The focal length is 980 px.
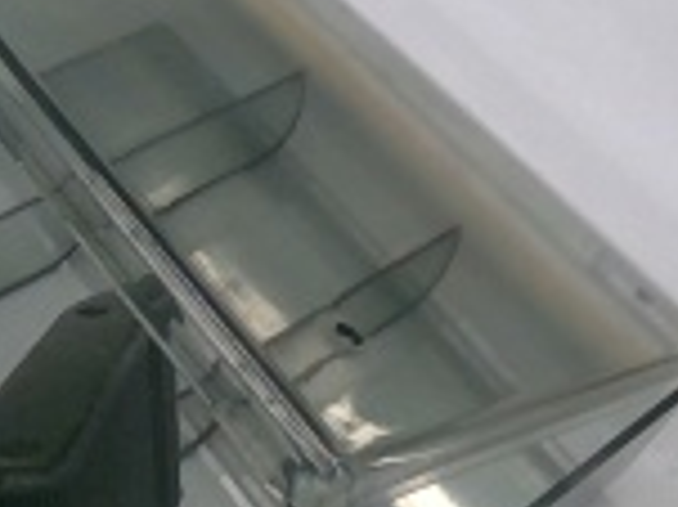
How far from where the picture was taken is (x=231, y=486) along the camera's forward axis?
0.20 meters

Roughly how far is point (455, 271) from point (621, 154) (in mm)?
78

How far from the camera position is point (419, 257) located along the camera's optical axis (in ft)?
0.72

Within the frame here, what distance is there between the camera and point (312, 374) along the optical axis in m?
0.22

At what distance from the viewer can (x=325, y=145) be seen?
255 millimetres

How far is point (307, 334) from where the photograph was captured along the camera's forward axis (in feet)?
0.73

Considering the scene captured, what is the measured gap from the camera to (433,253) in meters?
0.22

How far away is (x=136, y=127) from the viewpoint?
0.26 meters

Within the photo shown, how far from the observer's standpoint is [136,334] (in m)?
0.09

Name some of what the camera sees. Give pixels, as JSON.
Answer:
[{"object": "raised lid", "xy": [60, 172]}]

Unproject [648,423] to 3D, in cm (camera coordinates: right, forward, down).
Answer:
(5.6, 17.5, 3.1)

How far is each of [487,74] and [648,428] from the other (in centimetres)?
14.3

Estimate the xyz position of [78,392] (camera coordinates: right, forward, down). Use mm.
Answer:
(-21, 78, 11)

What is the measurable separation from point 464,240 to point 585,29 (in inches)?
4.41

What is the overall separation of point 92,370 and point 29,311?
0.15m
